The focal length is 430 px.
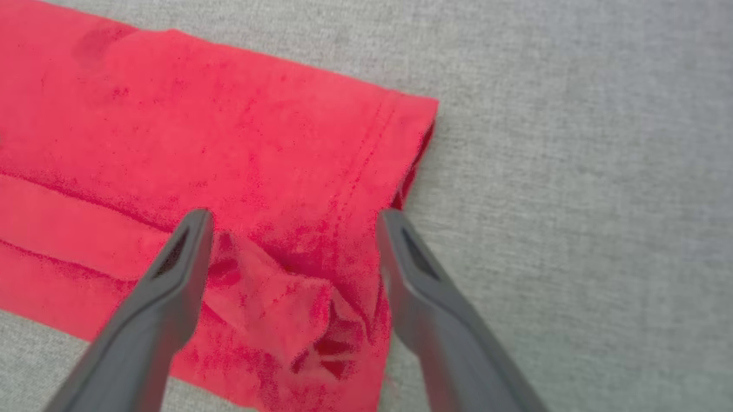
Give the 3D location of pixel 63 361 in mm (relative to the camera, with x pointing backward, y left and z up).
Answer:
(-142, 113, -59)

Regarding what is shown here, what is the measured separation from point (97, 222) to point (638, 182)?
0.185m

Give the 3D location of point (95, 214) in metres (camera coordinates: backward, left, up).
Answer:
(-0.141, 0.099, -0.003)

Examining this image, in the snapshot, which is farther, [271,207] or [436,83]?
[436,83]

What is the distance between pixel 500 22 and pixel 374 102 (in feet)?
0.208

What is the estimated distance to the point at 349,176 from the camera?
139 mm

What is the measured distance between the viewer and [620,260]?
146 millimetres

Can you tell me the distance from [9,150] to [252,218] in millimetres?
111

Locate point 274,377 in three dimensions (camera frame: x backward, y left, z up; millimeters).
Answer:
(-135, 30, -55)

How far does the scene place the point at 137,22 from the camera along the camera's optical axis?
0.171 metres

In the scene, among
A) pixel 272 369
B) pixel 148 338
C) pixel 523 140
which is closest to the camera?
pixel 148 338

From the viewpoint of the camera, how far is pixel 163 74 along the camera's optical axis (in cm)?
15.4

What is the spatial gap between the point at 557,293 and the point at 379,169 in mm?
67

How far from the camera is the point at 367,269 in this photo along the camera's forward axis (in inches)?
5.27

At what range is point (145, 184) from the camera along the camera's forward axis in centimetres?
14.6

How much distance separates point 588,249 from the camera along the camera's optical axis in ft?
0.482

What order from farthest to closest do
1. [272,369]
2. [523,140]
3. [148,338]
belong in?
[523,140]
[272,369]
[148,338]

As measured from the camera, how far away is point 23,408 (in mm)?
141

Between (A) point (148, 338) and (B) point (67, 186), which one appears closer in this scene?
(A) point (148, 338)

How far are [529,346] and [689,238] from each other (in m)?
0.060

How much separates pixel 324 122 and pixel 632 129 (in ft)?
0.339

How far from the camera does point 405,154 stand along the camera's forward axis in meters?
0.140

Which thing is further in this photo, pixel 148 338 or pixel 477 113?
pixel 477 113
